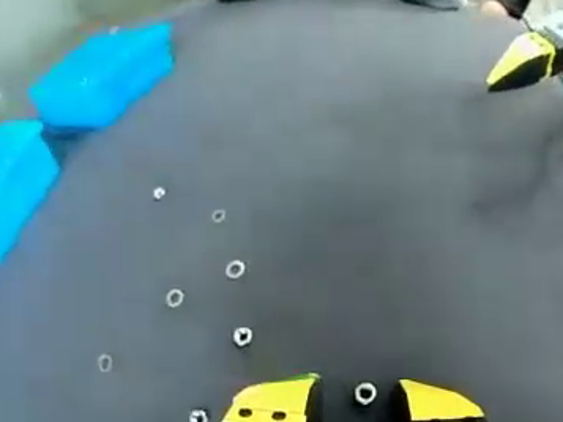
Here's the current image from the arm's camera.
Question: camera to the spot at (178,265) distance pls
Report lengths in inches.
Answer: I'd estimate 6.6 inches.

Question: The spot at (194,188) is how far from the camera? Report lengths in inches.
Answer: That's 8.0 inches.

Question: What's the depth of the spot at (514,191) in this frame? Report lengths in inches.
Answer: The camera is 6.5 inches from the spot at (514,191).

Question: Give me the range from the camera to the spot at (104,418). Report lengths in inches.
Answer: Approximately 4.7 inches.

